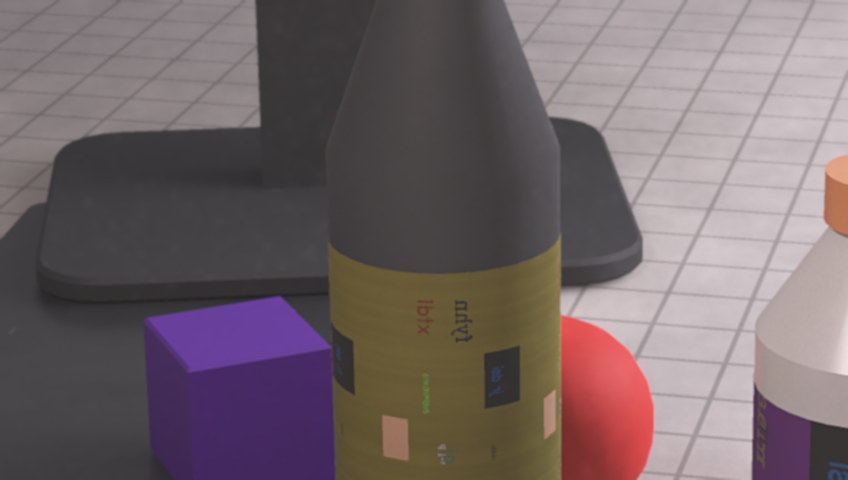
- depth separation the block at <240, 394> to point <234, 134>: 310 millimetres
- point <569, 168> distance from viewpoint: 1111 millimetres
- less depth (point <817, 302> vs point <601, 336>): point <817, 302>
- point <107, 435> camera distance: 906 millimetres
- farther from camera (point <125, 77> vs point <583, 254>): point <125, 77>
- measured distance point <817, 302> to the block at <240, 394>: 209 millimetres
- spatial distance point <234, 134> to point <125, 77>: 134 millimetres
